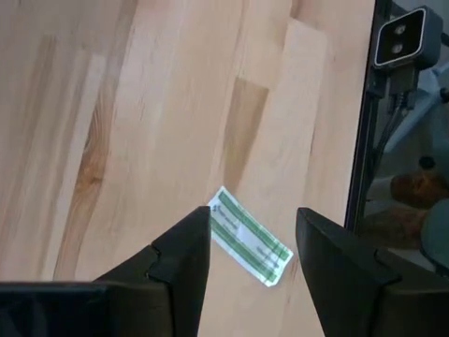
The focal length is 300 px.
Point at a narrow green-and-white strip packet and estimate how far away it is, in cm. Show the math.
Location: (238, 233)
Edges: (230, 254), (259, 223)
Apparent span = √((259 - 230)² + (254 - 223)²) = 42 px
Actual span ≈ 3.4 cm
Depth = focal length · actual span / apparent span = 300 · 3.4 / 42 = 24.3 cm
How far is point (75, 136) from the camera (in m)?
0.194
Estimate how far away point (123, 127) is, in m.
0.206
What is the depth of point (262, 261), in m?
0.245
